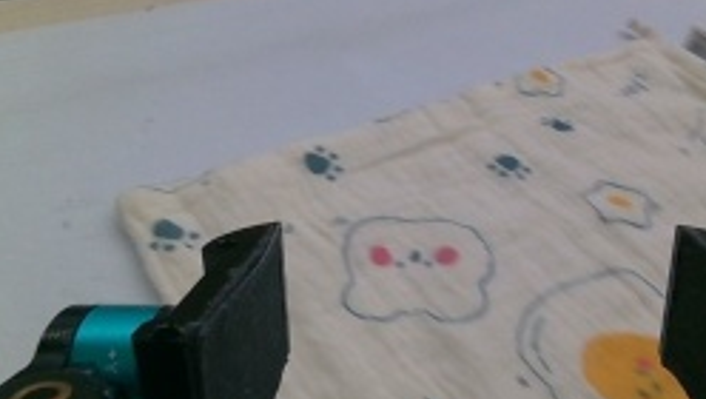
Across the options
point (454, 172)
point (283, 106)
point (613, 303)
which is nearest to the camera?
point (613, 303)

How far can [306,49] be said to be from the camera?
0.317m

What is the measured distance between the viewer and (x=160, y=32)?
0.316 meters

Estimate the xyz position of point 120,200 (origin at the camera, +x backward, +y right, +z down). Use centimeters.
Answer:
(-22.8, -8.1, 0.1)

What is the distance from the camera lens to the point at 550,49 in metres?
0.341

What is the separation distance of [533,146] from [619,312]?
0.304 ft

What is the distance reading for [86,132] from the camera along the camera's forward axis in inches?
10.05

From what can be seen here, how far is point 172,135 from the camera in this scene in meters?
0.257

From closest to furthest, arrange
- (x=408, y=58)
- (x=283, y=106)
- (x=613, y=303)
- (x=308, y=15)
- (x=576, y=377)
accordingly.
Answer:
1. (x=576, y=377)
2. (x=613, y=303)
3. (x=283, y=106)
4. (x=408, y=58)
5. (x=308, y=15)

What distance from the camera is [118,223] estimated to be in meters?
0.220

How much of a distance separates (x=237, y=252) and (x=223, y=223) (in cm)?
13.5

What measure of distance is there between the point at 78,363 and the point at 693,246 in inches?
3.46

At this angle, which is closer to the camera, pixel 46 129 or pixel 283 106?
pixel 46 129

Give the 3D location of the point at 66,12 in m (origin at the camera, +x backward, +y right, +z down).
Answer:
(-0.327, -0.140, -0.092)

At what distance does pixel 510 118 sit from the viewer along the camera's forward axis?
0.287m

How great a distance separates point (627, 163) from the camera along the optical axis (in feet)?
0.879

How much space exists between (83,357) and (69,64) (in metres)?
0.245

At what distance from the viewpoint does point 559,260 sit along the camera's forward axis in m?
0.220

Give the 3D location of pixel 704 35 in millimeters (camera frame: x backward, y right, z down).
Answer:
(-376, 223, -104)

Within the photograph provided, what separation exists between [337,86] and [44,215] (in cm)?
13.5

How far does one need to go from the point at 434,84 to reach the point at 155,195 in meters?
0.143

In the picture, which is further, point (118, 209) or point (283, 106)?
point (283, 106)

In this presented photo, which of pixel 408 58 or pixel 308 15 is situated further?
pixel 308 15
